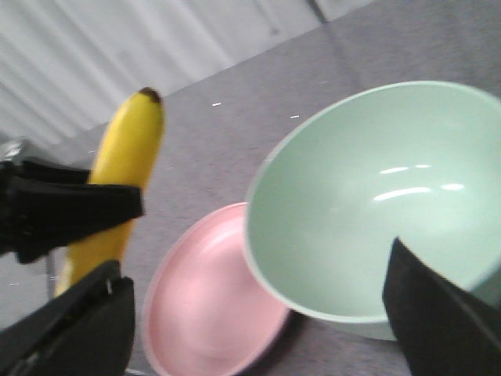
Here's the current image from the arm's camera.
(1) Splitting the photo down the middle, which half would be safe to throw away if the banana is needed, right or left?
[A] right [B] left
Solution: A
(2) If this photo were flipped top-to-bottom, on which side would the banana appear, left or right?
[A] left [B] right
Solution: A
